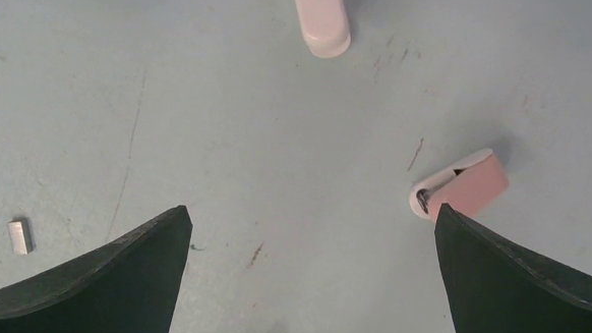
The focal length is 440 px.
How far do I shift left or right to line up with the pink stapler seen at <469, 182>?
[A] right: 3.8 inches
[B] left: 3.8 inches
A
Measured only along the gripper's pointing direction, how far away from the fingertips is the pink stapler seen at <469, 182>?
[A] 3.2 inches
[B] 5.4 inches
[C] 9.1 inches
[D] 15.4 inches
A
